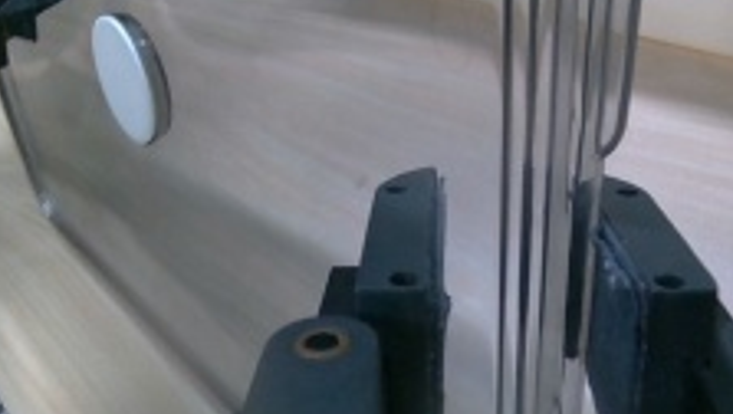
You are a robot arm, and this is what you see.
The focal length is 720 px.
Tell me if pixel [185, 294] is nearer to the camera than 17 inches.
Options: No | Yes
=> Yes
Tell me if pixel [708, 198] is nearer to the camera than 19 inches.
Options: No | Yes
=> Yes
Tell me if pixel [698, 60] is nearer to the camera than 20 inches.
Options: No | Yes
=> Yes
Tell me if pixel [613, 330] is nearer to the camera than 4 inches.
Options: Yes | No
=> Yes
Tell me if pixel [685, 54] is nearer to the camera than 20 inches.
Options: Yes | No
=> Yes
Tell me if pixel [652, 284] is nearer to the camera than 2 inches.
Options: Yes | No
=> No
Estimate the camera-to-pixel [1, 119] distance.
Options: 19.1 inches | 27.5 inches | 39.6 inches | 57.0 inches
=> 19.1 inches
